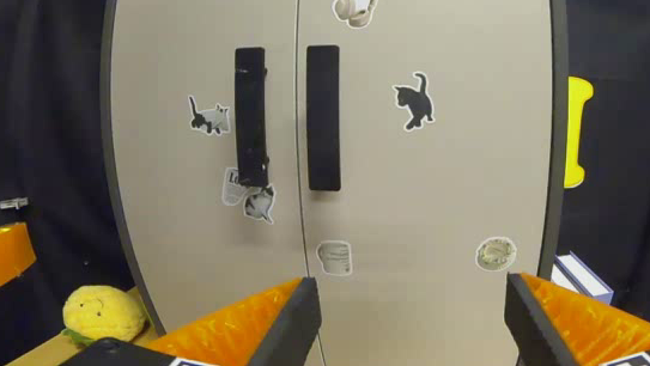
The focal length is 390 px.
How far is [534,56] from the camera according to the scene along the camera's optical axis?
30.8 cm

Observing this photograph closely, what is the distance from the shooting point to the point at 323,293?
0.44m

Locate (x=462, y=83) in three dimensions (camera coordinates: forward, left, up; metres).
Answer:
(0.333, -0.130, 0.106)

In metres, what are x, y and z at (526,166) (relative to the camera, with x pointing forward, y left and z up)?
(0.343, -0.199, 0.012)

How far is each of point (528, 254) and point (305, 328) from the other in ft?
1.05

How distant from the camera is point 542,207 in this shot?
35.2 cm

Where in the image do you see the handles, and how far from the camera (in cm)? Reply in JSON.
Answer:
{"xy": [323, 116], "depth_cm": 34.5}

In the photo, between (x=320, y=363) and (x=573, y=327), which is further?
(x=320, y=363)

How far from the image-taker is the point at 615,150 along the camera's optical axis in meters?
0.78

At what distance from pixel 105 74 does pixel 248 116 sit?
243mm

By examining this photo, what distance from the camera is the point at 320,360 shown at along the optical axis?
0.48m

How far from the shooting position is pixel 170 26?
39.8 centimetres

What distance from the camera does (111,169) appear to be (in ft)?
1.54

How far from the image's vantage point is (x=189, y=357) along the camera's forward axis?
100 millimetres

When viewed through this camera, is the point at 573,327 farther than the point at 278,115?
No

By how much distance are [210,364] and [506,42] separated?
36.5 cm

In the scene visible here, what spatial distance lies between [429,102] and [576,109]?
0.67 m
